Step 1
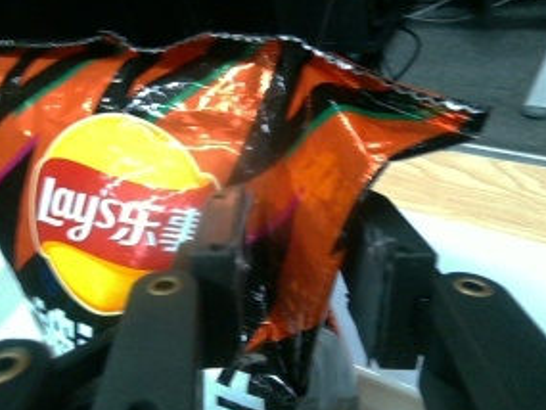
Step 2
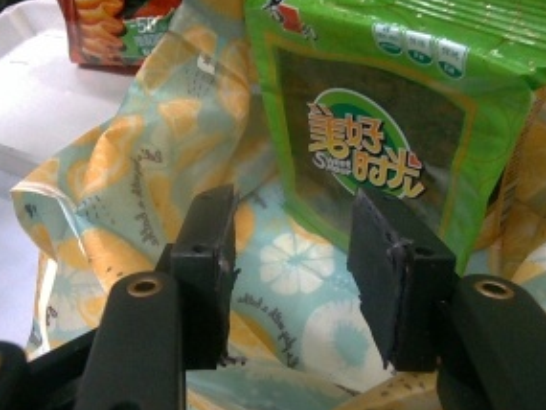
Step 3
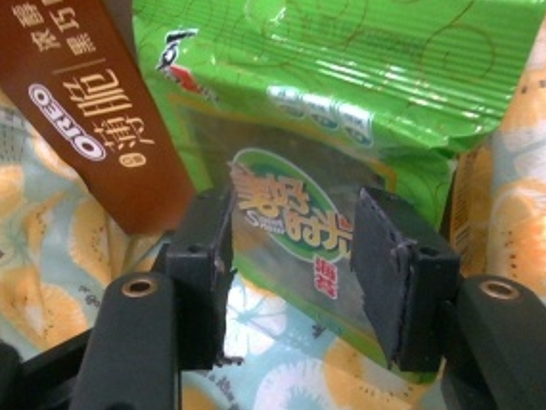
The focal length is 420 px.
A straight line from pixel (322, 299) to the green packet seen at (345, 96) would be 0.102m long.
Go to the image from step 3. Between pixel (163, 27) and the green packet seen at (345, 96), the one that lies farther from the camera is pixel (163, 27).
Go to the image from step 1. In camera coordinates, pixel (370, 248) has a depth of 0.076m.
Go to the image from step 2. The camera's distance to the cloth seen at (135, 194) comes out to 0.166m.
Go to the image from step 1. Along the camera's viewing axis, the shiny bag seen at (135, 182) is 0.110m out.
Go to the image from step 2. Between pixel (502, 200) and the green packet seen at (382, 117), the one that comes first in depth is the green packet seen at (382, 117).
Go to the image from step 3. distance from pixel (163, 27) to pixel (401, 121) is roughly 0.082m
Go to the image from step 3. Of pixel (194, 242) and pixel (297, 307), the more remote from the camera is pixel (297, 307).
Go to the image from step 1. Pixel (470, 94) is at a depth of 1.311m.
